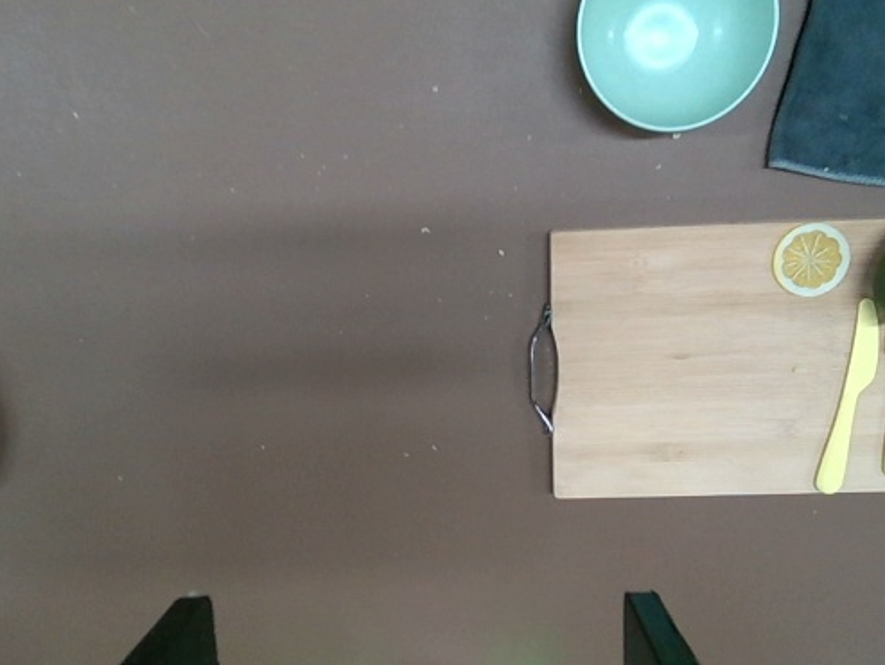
**Question:** I'm about to grab the lemon slice. How wide is it?
**Answer:** I'd say 59 mm.

**Question:** Quick one: depth of the lemon slice?
**Answer:** Estimated at 544 mm.

**Question:** What depth would a depth sensor at the camera report for the pale yellow plastic knife at (864, 353)?
**Answer:** Roughly 565 mm.

